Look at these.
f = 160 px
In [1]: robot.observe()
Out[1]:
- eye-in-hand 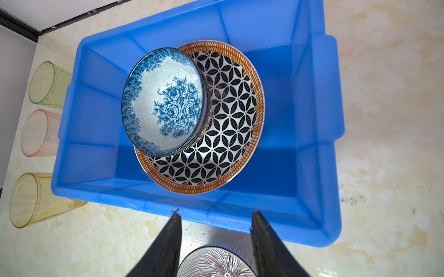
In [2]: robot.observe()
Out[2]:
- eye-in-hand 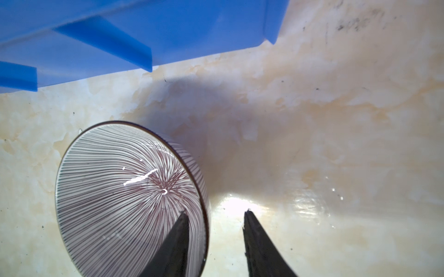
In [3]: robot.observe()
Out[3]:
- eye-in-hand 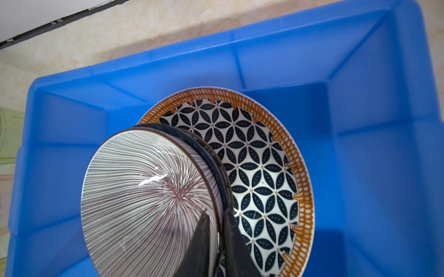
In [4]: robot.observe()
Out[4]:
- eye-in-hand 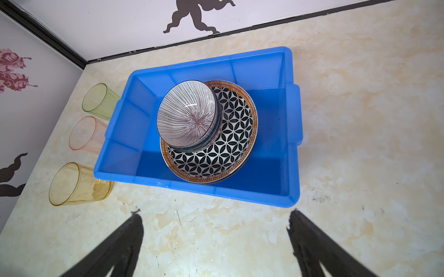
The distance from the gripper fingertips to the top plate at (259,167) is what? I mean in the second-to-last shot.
3.3 inches
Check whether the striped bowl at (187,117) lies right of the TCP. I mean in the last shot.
nope
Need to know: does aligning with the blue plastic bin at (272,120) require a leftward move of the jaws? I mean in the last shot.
nope
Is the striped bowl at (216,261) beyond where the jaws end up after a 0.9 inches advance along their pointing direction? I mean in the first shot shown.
yep
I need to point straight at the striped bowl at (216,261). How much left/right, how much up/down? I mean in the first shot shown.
right by 0.1 inches / down by 5.0 inches
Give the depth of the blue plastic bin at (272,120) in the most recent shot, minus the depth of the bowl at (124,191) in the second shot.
7.6 inches
